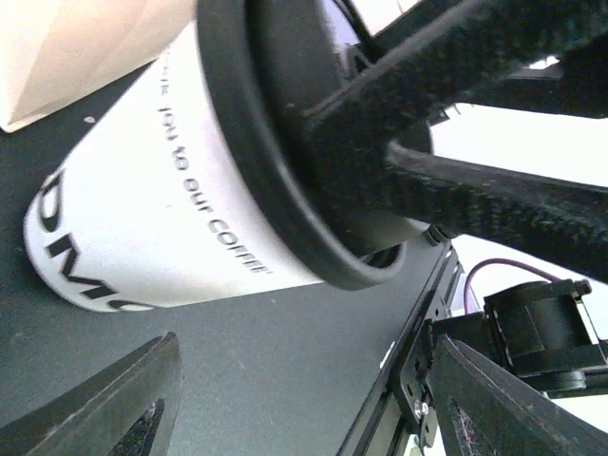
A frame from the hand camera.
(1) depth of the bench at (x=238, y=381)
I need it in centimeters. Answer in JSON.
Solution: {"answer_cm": 19}
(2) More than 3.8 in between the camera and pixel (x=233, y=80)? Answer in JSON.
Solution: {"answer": false}
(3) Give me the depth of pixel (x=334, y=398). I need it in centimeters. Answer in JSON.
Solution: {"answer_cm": 25}
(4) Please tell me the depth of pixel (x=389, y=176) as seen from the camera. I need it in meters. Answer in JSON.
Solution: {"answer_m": 0.06}
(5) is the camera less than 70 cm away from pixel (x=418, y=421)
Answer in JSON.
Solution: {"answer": true}
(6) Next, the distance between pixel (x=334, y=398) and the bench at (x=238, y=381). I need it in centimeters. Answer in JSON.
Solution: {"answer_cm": 8}
